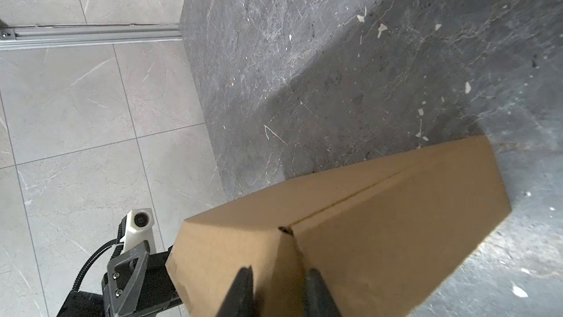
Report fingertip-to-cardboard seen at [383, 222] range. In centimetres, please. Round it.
5 cm

